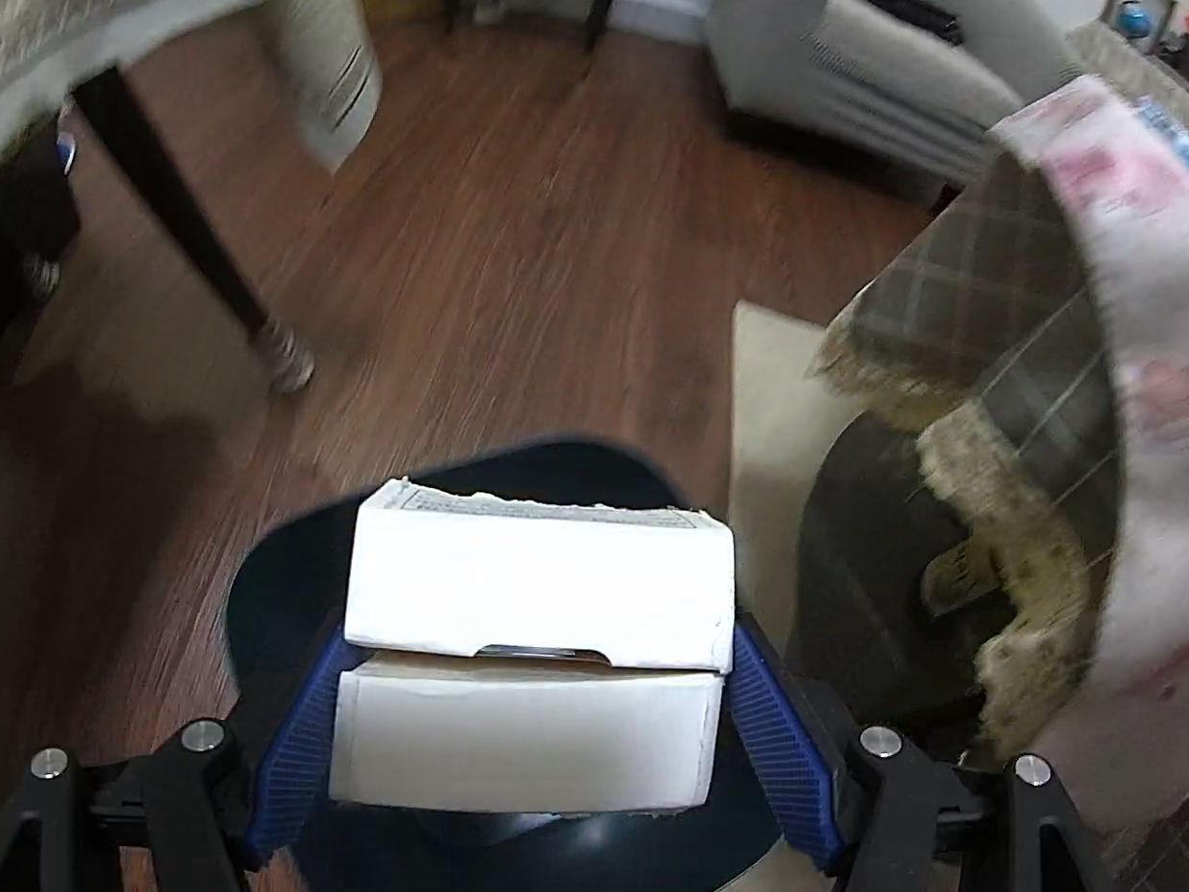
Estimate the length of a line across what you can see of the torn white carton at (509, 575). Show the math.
True size ~ 7.4 cm
Opposite edges: (352, 559), (733, 600)
Size in pixels = sqrt((733 - 352)**2 + (600 - 559)**2) = 383 px
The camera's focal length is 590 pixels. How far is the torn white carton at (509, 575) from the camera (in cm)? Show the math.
Distance from the camera = focal length * true size / size in pixels = 590 * 7.4 / 383 = 11.4 cm
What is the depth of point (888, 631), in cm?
40.4
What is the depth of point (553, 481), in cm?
30.4
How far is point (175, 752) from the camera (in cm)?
6.5
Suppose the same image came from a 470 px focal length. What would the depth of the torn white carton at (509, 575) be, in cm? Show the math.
Distance from the camera = focal length * true size / size in pixels = 470 * 7.4 / 383 = 9.1 cm
